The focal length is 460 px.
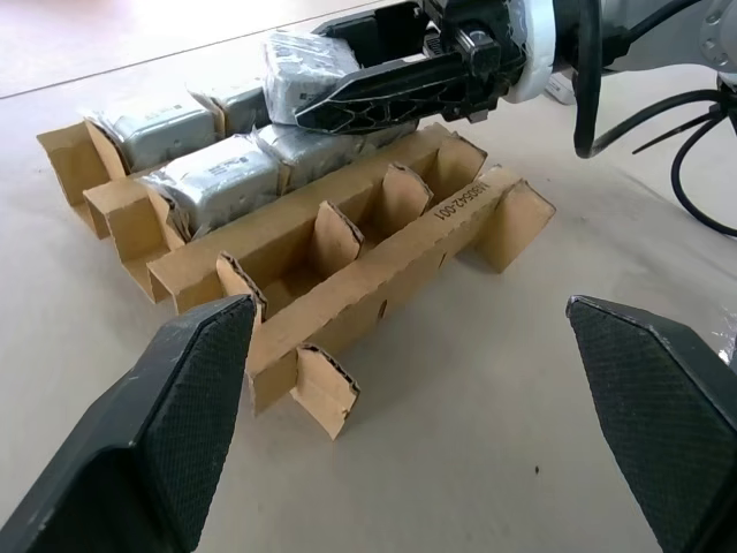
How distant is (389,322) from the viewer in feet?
0.72

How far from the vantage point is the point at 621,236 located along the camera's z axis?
0.988ft

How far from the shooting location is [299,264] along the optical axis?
214 mm

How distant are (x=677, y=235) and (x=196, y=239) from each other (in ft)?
1.03

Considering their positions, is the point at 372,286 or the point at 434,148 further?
the point at 434,148

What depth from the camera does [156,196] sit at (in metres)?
0.17

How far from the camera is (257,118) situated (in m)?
0.23

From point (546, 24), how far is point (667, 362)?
169 millimetres

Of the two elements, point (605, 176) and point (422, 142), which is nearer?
point (422, 142)

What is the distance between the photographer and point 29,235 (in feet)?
0.67

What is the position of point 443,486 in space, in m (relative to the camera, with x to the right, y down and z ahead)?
(0.028, 0.079, 0.173)

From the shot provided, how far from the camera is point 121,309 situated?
19.3 centimetres

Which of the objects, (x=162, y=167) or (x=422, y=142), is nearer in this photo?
(x=162, y=167)

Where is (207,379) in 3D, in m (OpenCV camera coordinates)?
(-0.027, 0.016, 0.074)

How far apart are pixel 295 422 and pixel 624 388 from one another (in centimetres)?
12.6

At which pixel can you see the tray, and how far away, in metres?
[344,304], 0.172 metres

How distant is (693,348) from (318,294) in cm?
12.5

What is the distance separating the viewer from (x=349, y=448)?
0.569ft
